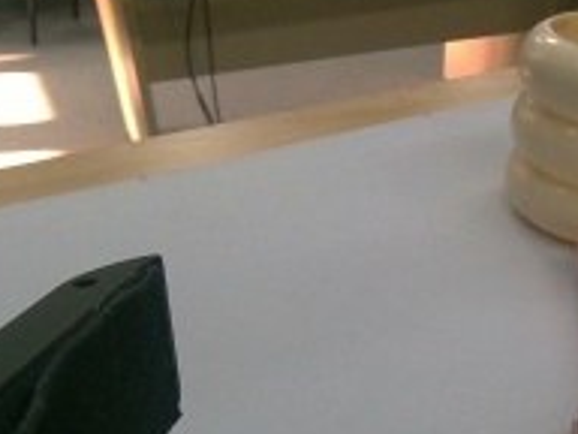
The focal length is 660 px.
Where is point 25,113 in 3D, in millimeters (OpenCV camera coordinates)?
(-847, -337, 2422)

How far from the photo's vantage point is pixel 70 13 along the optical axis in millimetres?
3459

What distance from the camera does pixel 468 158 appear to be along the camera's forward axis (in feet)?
1.359

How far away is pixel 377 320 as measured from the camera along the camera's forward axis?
289mm

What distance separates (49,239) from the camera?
36.9 cm

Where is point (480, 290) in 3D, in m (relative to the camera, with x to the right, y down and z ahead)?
(0.091, 0.035, 0.300)

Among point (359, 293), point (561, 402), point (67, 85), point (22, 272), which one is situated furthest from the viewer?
point (67, 85)

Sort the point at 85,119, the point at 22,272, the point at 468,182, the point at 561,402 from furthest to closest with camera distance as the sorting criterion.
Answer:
the point at 85,119, the point at 468,182, the point at 22,272, the point at 561,402

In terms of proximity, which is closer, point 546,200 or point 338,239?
point 546,200

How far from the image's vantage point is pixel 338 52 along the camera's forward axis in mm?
1690

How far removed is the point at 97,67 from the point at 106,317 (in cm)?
284.0

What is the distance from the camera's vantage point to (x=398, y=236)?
344mm

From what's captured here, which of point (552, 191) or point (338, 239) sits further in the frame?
point (338, 239)

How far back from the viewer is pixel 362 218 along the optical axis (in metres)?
0.363

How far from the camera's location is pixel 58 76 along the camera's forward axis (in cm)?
271.2

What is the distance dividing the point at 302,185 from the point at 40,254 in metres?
0.143

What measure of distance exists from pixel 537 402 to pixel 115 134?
208.9cm

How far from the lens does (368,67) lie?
2.555 m

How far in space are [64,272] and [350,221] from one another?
0.144 metres

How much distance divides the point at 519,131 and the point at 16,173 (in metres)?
0.334

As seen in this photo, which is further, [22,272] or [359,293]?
[22,272]

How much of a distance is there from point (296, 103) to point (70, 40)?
1.273 m

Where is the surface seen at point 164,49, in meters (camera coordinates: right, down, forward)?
(-0.261, -0.366, 1.563)
